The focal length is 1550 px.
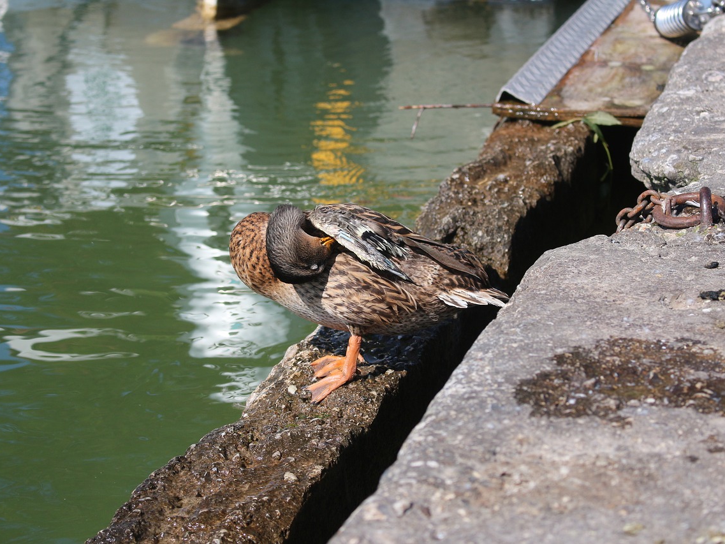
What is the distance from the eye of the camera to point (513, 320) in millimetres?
4388

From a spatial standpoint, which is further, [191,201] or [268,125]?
[268,125]

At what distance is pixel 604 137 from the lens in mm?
11089

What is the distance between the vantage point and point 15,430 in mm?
7337

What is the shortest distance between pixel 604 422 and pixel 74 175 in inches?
408

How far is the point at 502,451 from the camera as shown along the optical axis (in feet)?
10.9

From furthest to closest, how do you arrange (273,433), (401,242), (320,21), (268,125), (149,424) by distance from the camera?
1. (320,21)
2. (268,125)
3. (149,424)
4. (401,242)
5. (273,433)

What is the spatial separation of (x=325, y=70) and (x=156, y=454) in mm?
12811

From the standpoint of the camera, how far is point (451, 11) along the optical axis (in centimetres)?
2394

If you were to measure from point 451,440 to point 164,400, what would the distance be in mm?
4580

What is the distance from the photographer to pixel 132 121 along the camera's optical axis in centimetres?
1609

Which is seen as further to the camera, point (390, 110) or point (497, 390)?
point (390, 110)

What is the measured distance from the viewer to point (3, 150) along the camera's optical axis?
563 inches

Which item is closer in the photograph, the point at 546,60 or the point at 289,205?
the point at 289,205

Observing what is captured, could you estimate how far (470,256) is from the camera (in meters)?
6.72

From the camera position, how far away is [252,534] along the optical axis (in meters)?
4.30

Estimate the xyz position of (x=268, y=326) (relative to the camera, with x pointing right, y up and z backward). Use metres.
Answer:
(-0.57, -0.33, -9.41)

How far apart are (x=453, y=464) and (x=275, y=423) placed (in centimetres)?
227

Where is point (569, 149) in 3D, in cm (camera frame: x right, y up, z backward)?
(131, 77, -975)

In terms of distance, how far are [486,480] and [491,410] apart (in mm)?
404

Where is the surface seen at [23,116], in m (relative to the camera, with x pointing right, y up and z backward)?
(-3.54, 1.62, -16.12)

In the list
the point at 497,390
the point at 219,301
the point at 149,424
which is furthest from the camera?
the point at 219,301

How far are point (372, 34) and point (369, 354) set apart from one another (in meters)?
16.2
